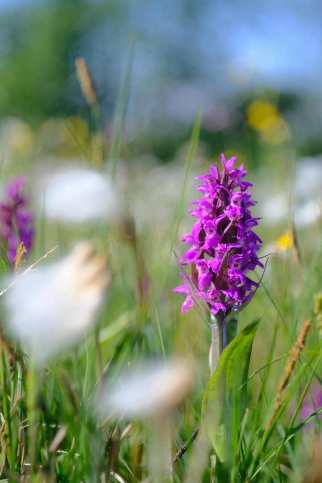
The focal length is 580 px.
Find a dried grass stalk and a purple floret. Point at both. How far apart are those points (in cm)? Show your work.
Dried grass stalk: at (289, 370), depth ≈ 23.2 cm
Purple floret: at (222, 239), depth ≈ 25.8 cm
Difference across the image ≈ 5.8 cm
Depth difference = 25.8 − 23.2 = 2.6 cm
Straight-line distance = √(difference across the image² + depth difference²) = √(5.8² + 2.6²) = 6.4 cm
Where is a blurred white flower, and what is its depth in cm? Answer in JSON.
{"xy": [58, 302], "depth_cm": 17.2}
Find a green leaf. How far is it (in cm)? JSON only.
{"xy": [229, 394], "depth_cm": 24.7}
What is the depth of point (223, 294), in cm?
25.8
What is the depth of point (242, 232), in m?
0.257
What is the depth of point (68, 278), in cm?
17.3
